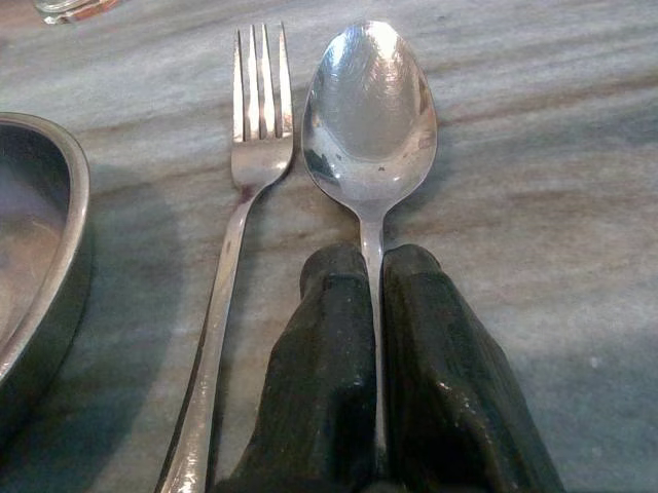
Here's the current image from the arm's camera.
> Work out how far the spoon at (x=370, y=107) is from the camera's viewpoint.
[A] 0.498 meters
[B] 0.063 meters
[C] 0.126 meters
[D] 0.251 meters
[C] 0.126 meters
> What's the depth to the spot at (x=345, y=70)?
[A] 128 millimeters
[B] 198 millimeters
[A] 128 millimeters
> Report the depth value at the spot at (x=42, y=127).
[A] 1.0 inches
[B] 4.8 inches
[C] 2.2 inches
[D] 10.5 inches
[B] 4.8 inches
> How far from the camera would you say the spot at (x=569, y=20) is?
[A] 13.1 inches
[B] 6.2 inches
[B] 6.2 inches
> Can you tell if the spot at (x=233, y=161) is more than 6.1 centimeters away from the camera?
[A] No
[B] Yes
[B] Yes
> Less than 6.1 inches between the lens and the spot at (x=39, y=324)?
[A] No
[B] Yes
[B] Yes
